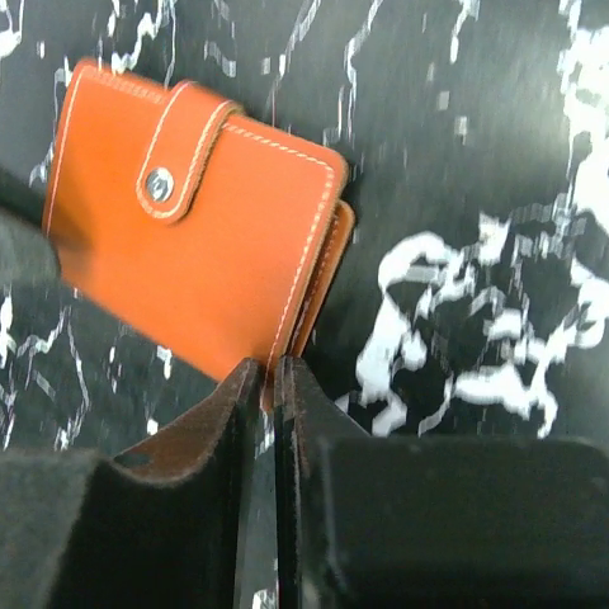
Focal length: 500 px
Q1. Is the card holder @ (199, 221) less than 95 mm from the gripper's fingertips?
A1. yes

